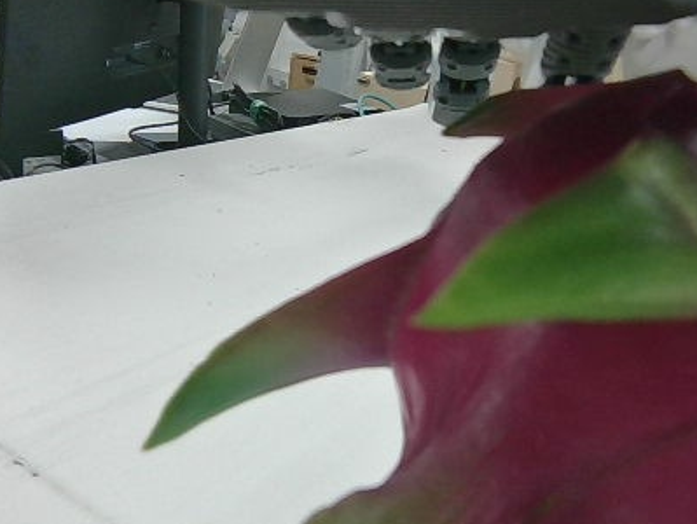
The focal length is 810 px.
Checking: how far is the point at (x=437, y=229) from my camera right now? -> Roughly 122 mm.
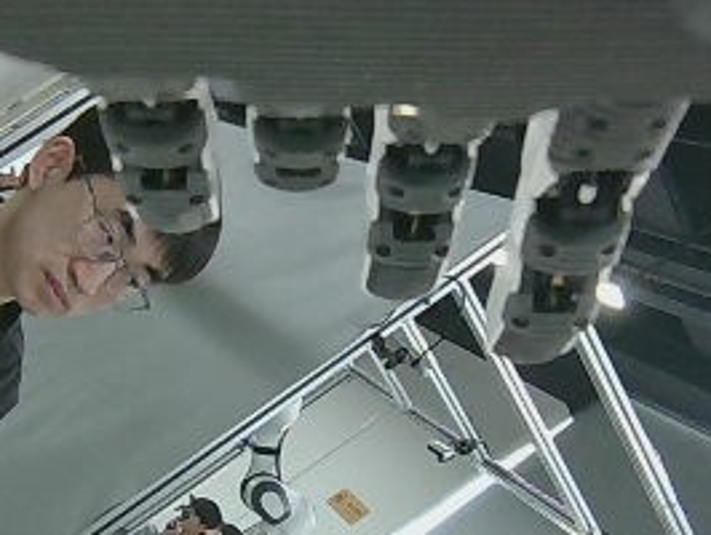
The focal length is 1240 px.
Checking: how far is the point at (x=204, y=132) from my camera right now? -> Roughly 222 mm.
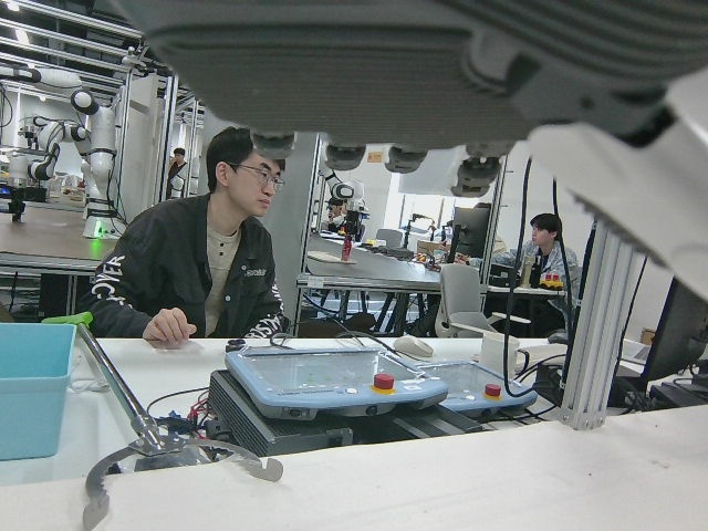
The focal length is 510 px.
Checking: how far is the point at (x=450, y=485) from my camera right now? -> Roughly 531 mm.
